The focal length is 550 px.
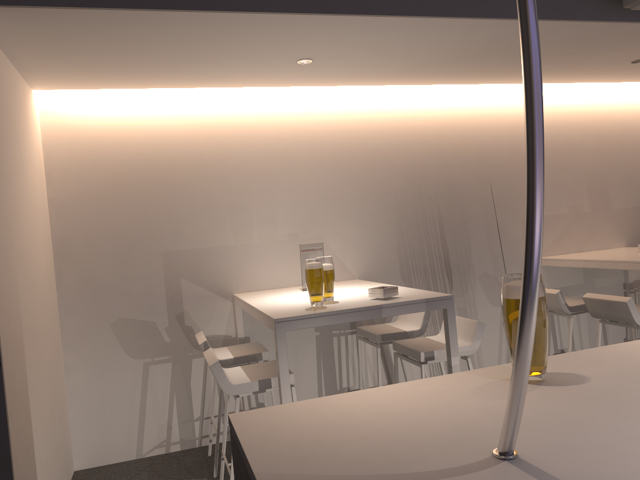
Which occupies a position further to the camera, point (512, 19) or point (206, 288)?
point (206, 288)

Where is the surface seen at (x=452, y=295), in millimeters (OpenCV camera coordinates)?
(718, 304, 3012)

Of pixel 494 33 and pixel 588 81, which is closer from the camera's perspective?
pixel 494 33

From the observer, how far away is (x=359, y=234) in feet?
14.6

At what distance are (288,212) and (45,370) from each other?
1.98m

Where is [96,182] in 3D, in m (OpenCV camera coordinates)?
(-1.57, -0.41, 3.90)

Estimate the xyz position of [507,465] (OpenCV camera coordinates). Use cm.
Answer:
(30, 36, 88)

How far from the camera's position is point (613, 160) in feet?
17.0

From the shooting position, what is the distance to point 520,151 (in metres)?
4.91

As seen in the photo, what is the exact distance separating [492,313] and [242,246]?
2.25 m

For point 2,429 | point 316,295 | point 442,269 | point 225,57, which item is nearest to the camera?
point 2,429

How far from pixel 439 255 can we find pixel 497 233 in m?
0.59

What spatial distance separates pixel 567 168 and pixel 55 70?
4.22m

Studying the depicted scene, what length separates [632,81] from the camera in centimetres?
505

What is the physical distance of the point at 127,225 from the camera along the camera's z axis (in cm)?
396

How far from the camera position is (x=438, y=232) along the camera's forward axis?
15.3ft

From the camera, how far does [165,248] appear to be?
13.2 feet

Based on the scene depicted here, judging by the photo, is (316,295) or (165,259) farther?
(165,259)

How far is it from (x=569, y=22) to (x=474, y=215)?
1.84m

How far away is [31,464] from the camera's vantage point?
2721 mm

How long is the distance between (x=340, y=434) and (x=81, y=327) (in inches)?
129

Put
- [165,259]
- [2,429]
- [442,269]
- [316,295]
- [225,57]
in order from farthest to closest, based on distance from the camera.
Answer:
[442,269], [165,259], [225,57], [316,295], [2,429]

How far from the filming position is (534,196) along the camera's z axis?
2.55 ft
